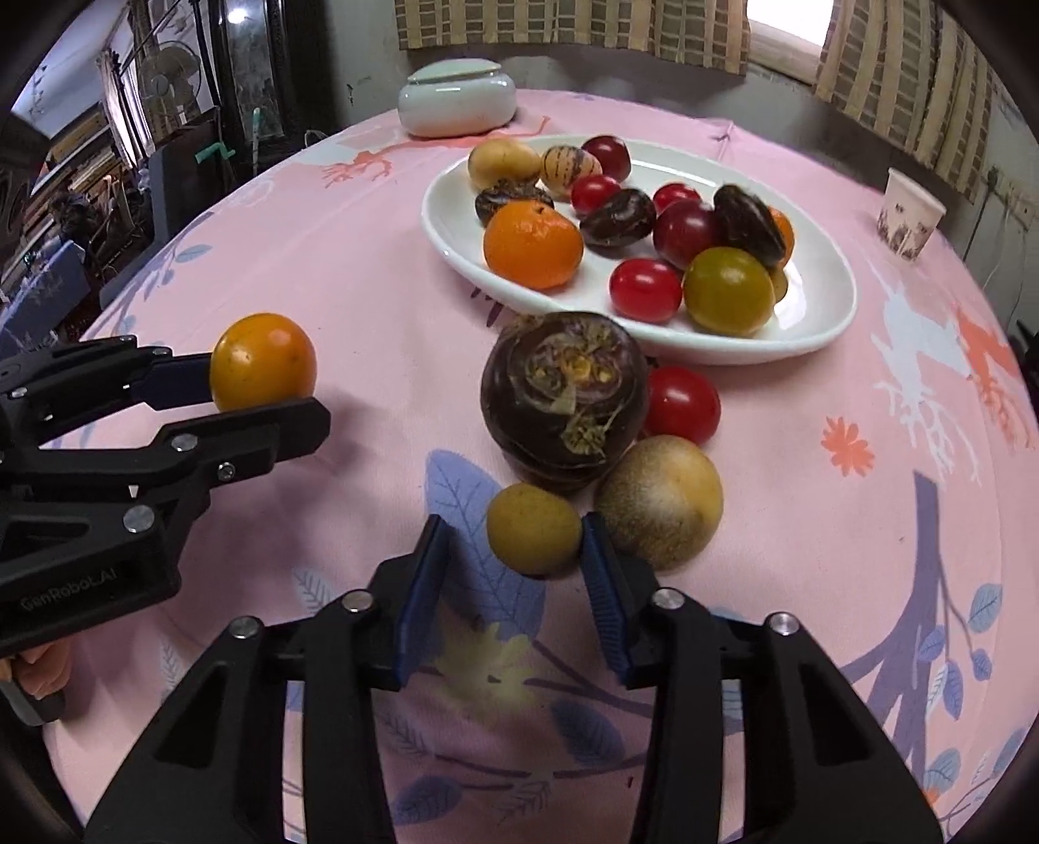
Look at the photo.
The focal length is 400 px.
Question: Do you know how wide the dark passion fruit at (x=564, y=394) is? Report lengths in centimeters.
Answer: 4.4

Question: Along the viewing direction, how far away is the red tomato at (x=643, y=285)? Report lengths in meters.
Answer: 0.147

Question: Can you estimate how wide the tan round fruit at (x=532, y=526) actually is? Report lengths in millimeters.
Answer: 28

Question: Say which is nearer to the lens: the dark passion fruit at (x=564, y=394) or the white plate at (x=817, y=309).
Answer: dark passion fruit

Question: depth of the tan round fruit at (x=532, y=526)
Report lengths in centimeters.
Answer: 10.4

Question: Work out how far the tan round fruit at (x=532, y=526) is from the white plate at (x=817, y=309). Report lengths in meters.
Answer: 0.189

